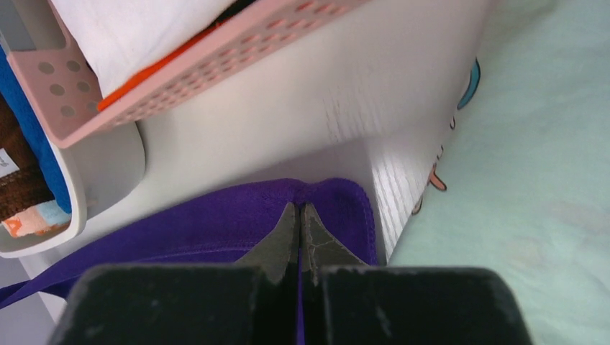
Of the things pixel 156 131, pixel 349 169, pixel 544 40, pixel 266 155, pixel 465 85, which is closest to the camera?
pixel 544 40

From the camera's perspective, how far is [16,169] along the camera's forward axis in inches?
8.90

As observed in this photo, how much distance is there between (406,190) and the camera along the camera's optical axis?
17.9cm

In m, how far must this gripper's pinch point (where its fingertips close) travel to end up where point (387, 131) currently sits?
0.067

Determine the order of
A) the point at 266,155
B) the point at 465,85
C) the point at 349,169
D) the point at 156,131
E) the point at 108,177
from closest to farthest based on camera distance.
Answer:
1. the point at 465,85
2. the point at 349,169
3. the point at 266,155
4. the point at 108,177
5. the point at 156,131

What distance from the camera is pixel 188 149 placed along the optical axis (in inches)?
10.41

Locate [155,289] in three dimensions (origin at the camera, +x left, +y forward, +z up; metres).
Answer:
(0.016, 0.033, -0.012)

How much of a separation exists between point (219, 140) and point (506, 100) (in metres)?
0.189

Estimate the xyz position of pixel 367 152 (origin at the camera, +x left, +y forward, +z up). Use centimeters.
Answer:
(-3.8, 18.3, 1.3)

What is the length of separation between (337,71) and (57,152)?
0.640 ft

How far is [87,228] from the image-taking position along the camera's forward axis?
43.0 cm

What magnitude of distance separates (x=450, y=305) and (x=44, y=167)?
29.2 cm

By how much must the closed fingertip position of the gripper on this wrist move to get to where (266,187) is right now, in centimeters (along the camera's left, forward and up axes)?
(2.6, 7.9, 0.7)

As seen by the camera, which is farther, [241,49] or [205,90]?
[205,90]

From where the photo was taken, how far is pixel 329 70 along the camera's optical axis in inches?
7.05

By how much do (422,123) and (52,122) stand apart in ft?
0.741

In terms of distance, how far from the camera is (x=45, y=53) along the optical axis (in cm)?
20.0

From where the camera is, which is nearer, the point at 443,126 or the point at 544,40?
the point at 544,40

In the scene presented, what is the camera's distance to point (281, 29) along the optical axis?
139 millimetres

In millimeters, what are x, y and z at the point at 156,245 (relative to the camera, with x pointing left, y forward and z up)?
(154, 323, -75)

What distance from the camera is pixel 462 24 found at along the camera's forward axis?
14.0 cm

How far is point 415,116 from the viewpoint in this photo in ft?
0.535

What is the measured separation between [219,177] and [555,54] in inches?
8.72

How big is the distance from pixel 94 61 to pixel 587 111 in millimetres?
246

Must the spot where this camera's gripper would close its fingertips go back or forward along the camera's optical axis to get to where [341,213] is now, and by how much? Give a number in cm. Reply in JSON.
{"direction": "forward", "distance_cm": 5.4}

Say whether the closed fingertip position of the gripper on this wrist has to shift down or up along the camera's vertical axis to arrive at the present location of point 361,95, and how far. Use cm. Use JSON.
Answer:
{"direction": "up", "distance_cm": 6.1}

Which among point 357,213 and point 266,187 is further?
point 266,187
